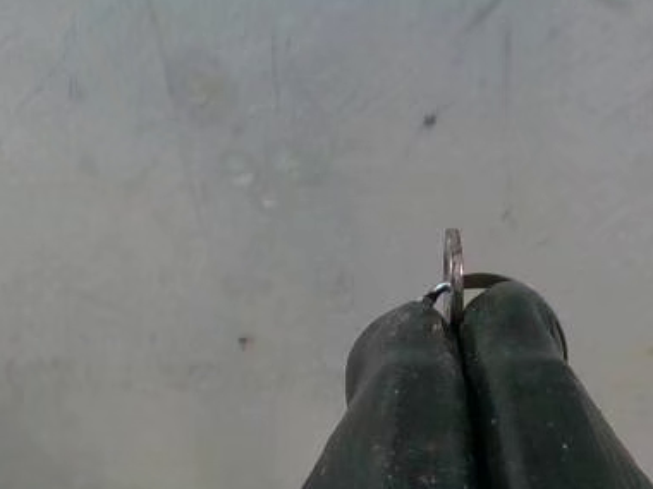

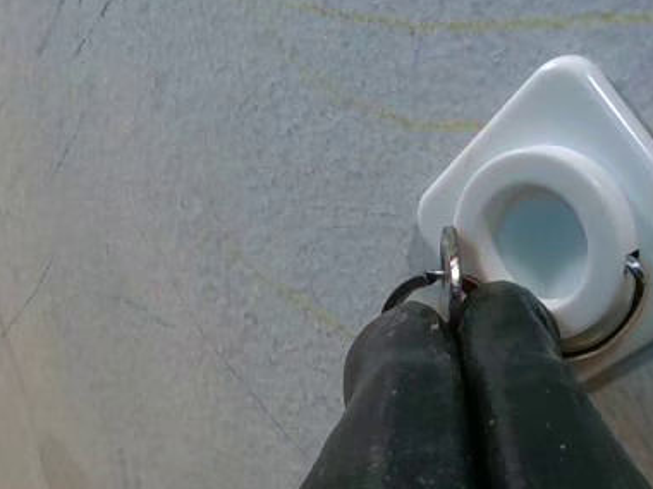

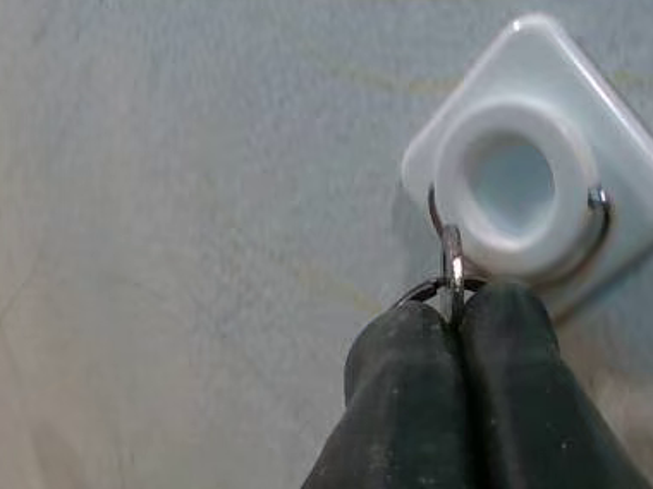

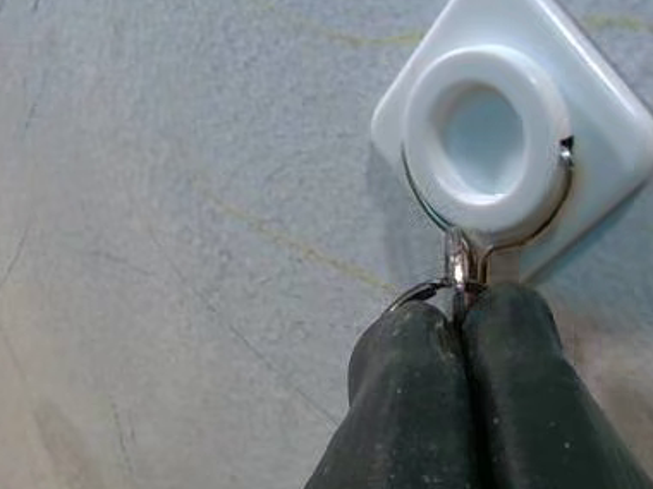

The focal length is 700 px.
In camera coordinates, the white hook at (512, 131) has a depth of 10.2 centimeters.
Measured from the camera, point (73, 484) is 29.9 centimeters away.
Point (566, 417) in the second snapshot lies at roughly 6.8 centimeters from the camera.
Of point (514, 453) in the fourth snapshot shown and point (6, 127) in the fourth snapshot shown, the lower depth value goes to point (514, 453) in the fourth snapshot shown.
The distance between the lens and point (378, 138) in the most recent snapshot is 12.3 centimeters.
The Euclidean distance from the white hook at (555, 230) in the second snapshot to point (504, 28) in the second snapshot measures 3.1 centimeters.
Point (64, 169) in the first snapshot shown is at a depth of 57.2 centimeters.
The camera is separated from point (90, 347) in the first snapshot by 65.3 centimeters.
